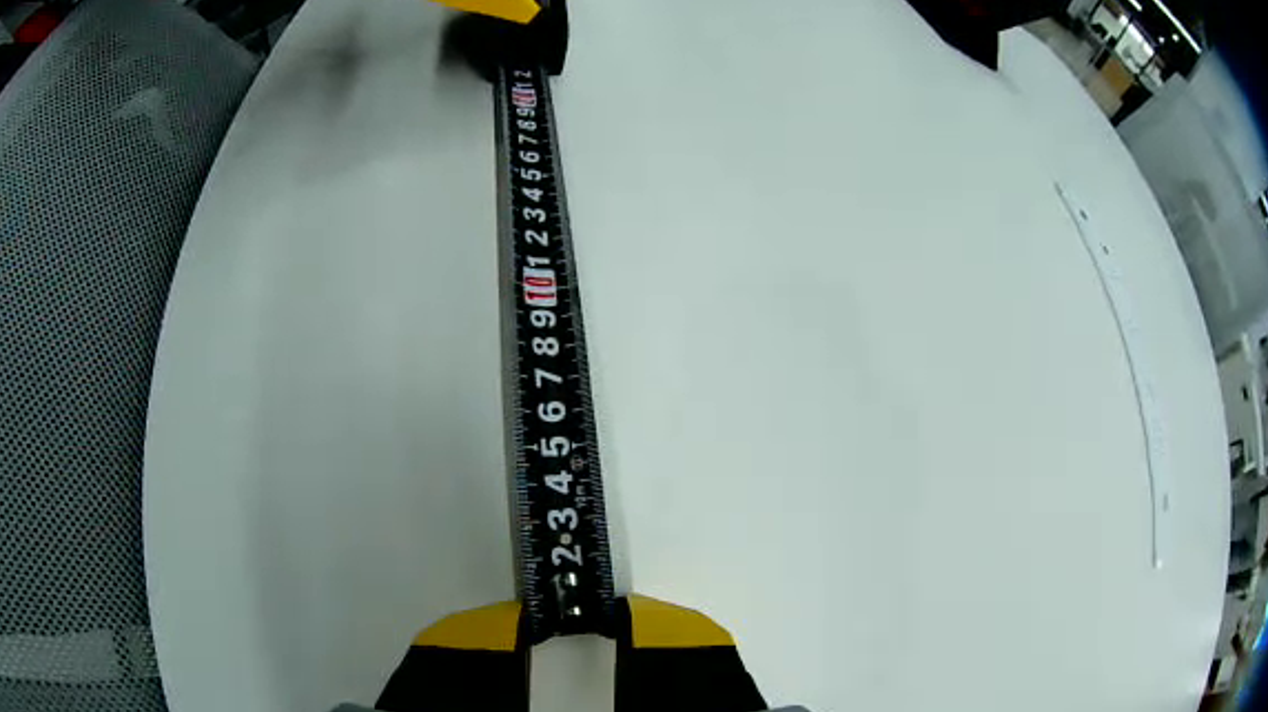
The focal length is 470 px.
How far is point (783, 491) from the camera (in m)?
0.133
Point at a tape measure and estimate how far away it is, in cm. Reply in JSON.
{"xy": [557, 484], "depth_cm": 11.6}
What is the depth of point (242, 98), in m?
0.230
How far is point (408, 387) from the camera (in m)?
0.146
